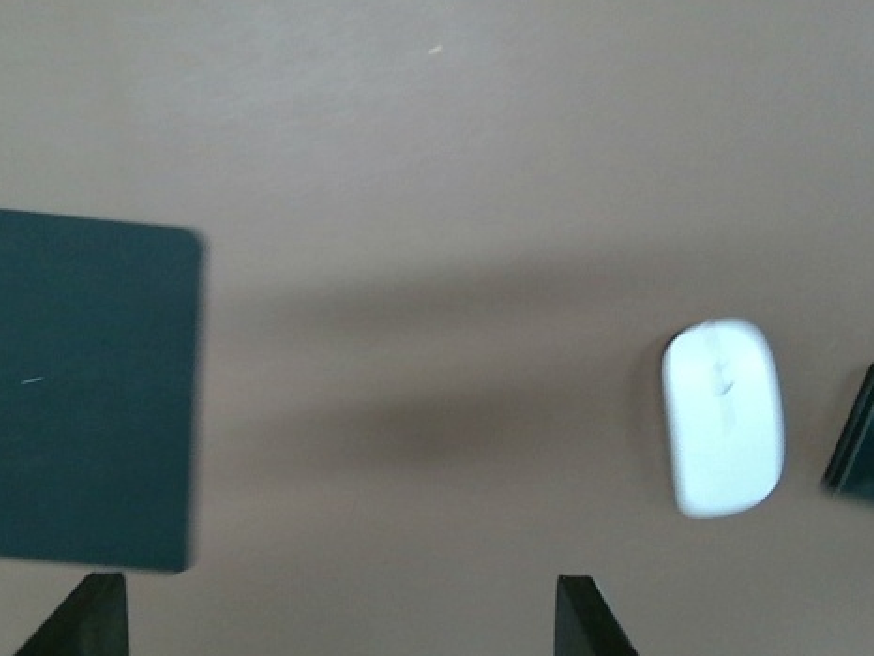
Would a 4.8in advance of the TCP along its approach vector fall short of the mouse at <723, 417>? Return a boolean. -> true
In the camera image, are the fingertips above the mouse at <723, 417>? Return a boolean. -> false
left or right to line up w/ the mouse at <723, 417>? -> right
